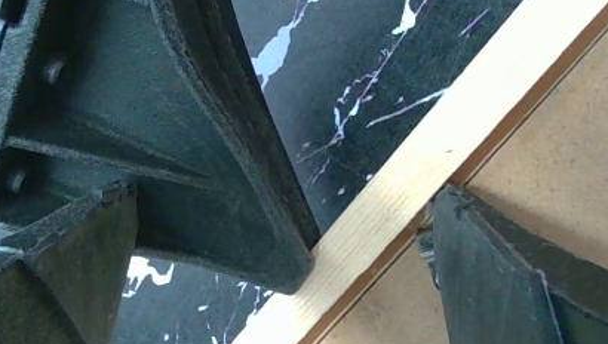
Could you estimate how far the surface at (404, 226) is from the camera?
~15.4 centimetres

What distance separates the surface at (211, 181) from the camera?
~14.8 centimetres

Is the separation between the surface at (507, 174) and the camera under 7 centimetres? Write 1 for yes and 0 for no.
0

Please tell me the depth of the surface at (515, 313) as seen from the camera.
~9.2 centimetres

Which is further into the scene, the surface at (43, 331) or the surface at (206, 39)?
The surface at (206, 39)

From the camera, how far is the surface at (9, 272)?
~9.1 centimetres

